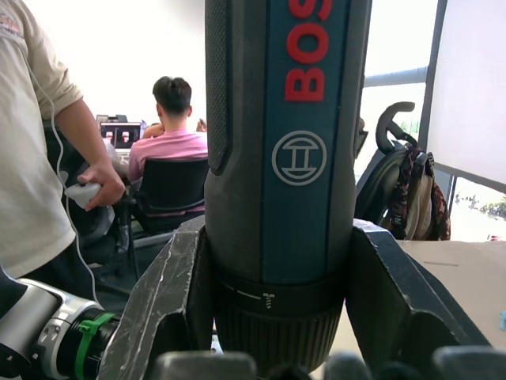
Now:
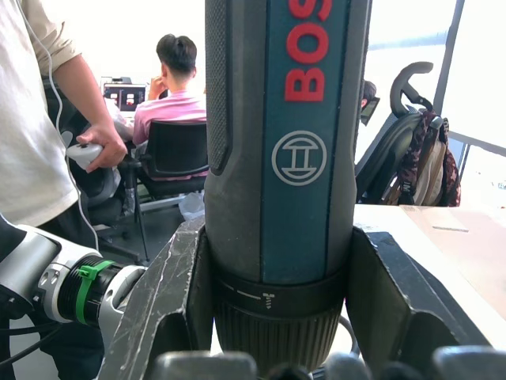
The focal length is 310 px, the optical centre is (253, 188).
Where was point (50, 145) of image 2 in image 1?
[48, 187]
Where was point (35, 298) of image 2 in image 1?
[35, 356]
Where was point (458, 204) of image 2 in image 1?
[448, 236]
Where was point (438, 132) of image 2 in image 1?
[424, 167]
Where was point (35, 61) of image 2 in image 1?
[37, 107]
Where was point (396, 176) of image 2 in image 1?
[387, 209]
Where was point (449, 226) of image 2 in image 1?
[440, 261]
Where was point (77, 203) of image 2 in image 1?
[74, 245]
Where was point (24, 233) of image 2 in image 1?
[25, 287]
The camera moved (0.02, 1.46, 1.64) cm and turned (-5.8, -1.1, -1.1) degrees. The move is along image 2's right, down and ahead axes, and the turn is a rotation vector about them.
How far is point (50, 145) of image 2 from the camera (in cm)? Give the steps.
Match in image 1: (48, 187)
Lens distortion: small
Corrected for the turn = (48, 187) rotated by (5.8, 1.1, 1.1) degrees = (56, 152)
Disparity in y = 152 - 145 = 7 px, too small to triangulate
Depth ≈ 62.6 cm
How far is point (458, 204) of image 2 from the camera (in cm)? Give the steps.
Match in image 1: (448, 236)
Lens distortion: small
Corrected for the turn = (448, 236) rotated by (5.8, 1.1, 1.1) degrees = (454, 208)
Disparity in x = 454 - 458 = -4 px, too small to triangulate
Depth ≈ 97.9 cm
